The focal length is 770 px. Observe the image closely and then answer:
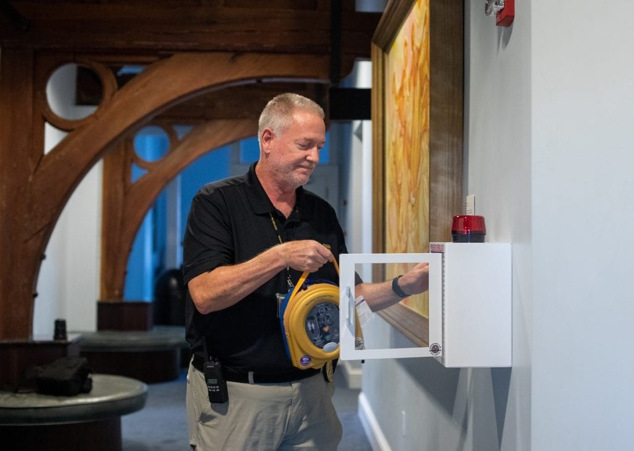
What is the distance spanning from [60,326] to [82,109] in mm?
3790

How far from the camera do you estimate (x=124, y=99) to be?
4.55 m

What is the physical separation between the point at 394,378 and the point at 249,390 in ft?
6.18

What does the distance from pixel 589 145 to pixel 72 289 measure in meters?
7.03

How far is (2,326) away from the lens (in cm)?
435

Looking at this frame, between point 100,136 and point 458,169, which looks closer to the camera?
point 458,169

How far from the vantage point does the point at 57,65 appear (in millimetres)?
4520

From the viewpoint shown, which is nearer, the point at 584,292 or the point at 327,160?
the point at 584,292

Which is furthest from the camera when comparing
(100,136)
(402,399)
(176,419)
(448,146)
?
(176,419)

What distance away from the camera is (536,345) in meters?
1.62

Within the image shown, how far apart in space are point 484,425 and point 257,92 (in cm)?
616

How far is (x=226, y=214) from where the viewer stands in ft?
6.66

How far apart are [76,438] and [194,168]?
7.86 meters

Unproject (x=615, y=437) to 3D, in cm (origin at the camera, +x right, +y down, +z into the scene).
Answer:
(63, 45, 163)

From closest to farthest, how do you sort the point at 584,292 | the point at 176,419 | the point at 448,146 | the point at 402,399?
the point at 584,292
the point at 448,146
the point at 402,399
the point at 176,419

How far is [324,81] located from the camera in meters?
4.75

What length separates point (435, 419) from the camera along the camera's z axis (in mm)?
2691

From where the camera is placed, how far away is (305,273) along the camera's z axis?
1873mm

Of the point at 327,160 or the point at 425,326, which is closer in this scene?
the point at 425,326

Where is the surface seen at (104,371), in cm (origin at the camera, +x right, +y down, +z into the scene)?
(-191, 131, 688)

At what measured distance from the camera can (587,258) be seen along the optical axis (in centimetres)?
163

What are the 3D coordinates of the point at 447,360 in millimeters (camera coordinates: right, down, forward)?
(304, 316, 1787)

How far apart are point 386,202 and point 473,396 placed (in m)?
1.41
